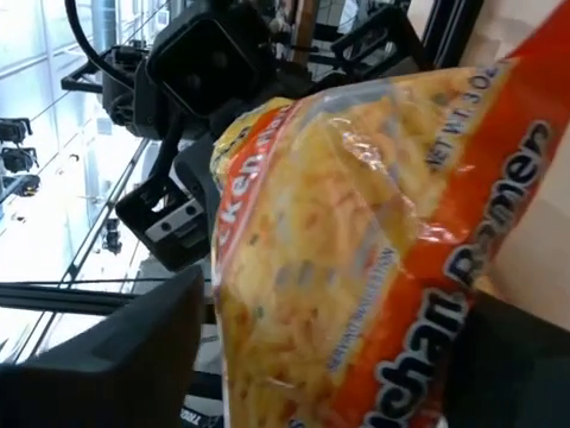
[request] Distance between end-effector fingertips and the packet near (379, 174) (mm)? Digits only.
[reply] 41
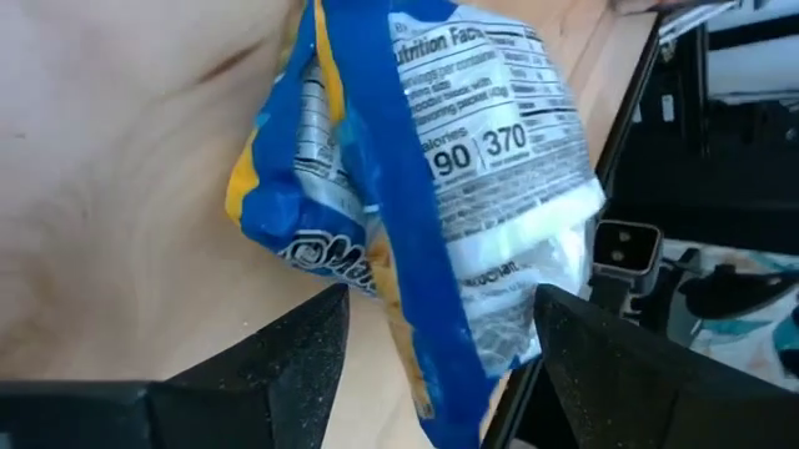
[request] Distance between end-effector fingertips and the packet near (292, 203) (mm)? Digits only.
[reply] 46
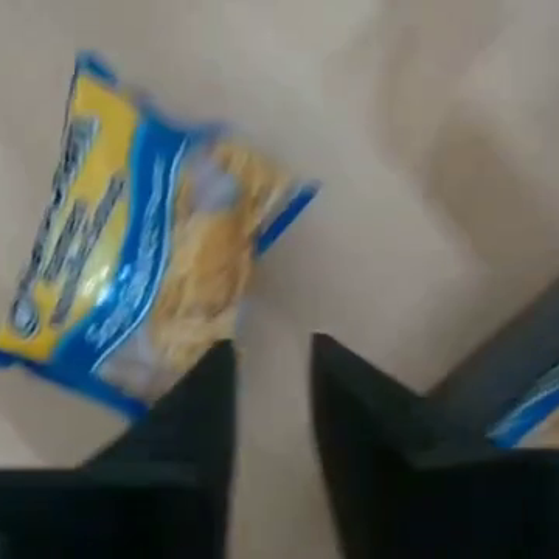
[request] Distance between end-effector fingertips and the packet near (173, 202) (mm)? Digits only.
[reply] 103
